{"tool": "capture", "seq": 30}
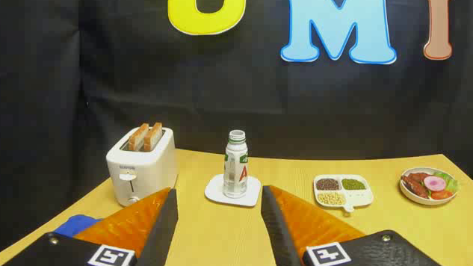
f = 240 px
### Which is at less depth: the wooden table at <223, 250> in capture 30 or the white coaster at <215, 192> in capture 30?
The wooden table

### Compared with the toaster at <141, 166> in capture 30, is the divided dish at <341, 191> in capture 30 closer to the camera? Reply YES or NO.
NO

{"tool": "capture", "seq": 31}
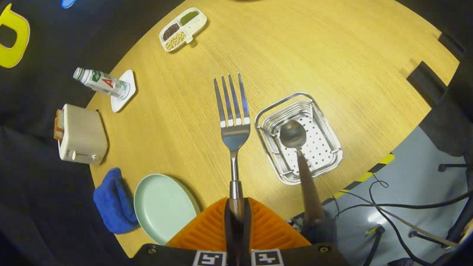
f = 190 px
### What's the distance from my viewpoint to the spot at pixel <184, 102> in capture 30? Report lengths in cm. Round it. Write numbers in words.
Eighty-five centimetres

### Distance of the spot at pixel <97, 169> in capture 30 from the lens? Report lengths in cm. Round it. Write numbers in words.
One hundred seven centimetres

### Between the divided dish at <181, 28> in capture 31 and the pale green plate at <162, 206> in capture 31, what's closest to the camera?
The pale green plate

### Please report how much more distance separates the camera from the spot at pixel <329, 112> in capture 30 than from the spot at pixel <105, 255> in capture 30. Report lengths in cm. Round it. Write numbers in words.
Seventy-one centimetres

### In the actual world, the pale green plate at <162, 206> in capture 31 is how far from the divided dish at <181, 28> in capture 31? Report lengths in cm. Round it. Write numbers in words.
Fifty-seven centimetres

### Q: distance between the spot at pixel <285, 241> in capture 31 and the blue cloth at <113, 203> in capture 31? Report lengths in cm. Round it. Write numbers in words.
Forty-eight centimetres

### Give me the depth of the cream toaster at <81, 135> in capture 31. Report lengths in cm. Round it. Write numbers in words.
Forty-five centimetres

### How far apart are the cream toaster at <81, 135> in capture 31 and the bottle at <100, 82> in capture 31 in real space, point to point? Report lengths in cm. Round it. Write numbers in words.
Twenty centimetres

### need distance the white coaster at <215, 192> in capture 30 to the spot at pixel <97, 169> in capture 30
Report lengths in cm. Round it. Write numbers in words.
Seventy-seven centimetres

